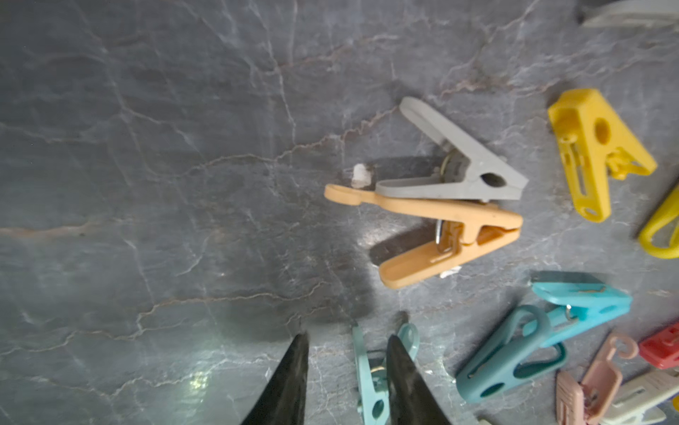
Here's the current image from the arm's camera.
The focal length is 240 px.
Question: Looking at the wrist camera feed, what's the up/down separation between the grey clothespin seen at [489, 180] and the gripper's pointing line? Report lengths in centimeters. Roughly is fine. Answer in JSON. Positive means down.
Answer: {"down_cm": -6}

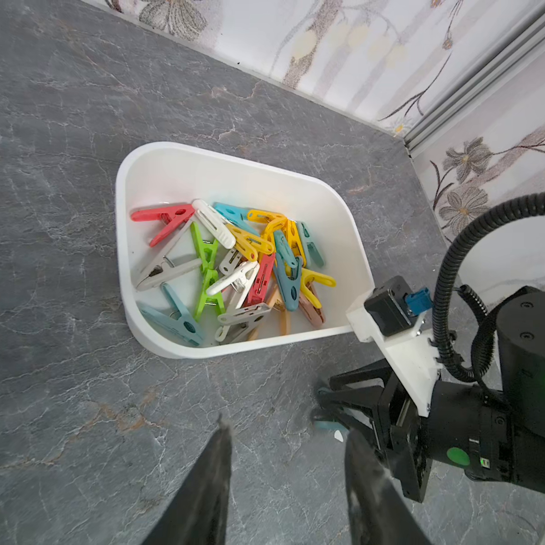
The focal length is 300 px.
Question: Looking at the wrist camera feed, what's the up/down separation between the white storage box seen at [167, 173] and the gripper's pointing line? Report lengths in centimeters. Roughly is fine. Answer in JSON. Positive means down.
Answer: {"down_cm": -4}

